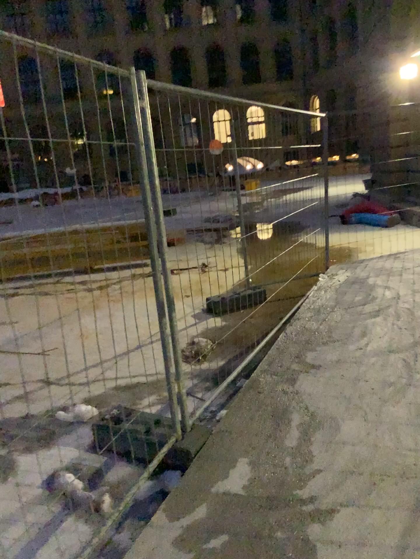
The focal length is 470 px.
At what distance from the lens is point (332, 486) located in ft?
6.70

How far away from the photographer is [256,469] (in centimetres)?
220

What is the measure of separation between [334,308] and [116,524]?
2.74 metres

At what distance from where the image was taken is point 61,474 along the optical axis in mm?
2301

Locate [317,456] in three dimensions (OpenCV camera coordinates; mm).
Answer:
(522, 885, 2246)

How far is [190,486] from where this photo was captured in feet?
7.08

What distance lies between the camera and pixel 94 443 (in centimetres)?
262

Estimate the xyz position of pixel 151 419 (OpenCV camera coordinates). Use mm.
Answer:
(-333, 837, 2664)

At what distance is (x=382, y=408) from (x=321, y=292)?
2108 millimetres

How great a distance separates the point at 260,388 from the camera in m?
2.94

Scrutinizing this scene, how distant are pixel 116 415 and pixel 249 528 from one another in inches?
45.7

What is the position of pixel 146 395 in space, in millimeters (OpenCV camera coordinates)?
(-437, 854, 3256)

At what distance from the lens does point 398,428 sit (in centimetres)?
236

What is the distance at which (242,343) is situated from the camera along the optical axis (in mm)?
3297

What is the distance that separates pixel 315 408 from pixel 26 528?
1.57 meters

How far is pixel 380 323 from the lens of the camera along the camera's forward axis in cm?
365
